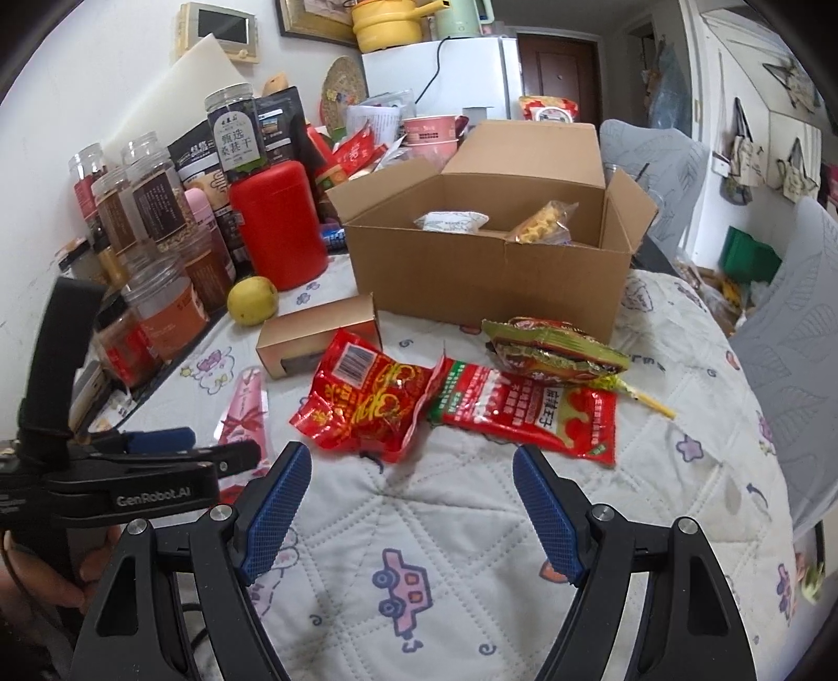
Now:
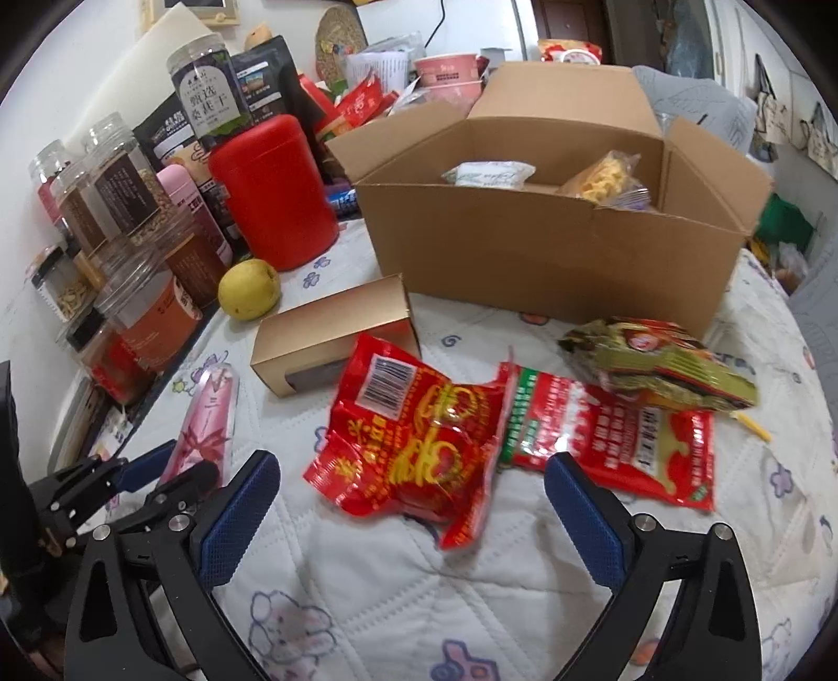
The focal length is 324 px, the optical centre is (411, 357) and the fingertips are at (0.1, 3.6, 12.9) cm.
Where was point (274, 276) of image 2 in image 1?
[275, 292]
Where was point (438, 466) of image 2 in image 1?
[384, 407]
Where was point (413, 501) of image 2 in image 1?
[366, 435]
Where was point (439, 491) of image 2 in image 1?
[383, 422]
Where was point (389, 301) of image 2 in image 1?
[362, 310]
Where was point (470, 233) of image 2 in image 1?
[424, 264]
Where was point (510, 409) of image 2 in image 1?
[441, 384]
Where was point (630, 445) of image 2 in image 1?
[534, 411]
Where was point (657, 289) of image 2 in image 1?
[560, 301]
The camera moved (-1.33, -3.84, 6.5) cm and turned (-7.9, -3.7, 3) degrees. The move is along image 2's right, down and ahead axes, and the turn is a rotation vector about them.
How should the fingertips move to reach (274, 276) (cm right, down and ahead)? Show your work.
In image 1: (275, 292)
Lens distortion: too large to triangulate
Depth ~ 25.8 cm
Right of the camera ~ -12.0 cm
Down from the camera ~ -7.1 cm
Offset = (right, down, depth) - fingertips = (-12.0, -7.1, 25.8) - (0.1, 3.6, 12.9) = (-12.1, -10.7, 12.9) cm
Between the fingers? no
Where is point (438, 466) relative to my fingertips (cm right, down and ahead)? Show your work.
In image 1: (384, 407)
Lens distortion: small
With the camera's turn undone = (384, 407) rotated by (7.9, 3.7, -3) degrees = (407, 363)
Shift in y = 363 - 466 = -103 px
Pixels from centre = 363 - 357 = 6 px
Depth = (focal length * move down - pixels from centre * move ahead) / shift = (324 * (-3.84) - 6 * 6.5) / (-103) = (-1244.16 - 39) / (-103) = -1283.16 / (-103) = 12.5 cm
Right of the camera = (x - centre x) * depth / focal length = (438 - 411) * 12.5 / 324 = 1.0 cm
Down from the camera = (y - centre y) * depth / focal length = (466 - 357) * 12.5 / 324 = 4.2 cm
Offset = (right, down, depth) - fingertips = (1.0, 4.2, 12.5) - (0.1, 3.6, 12.9) = (0.9, 0.6, -0.4) cm
Between the fingers? yes
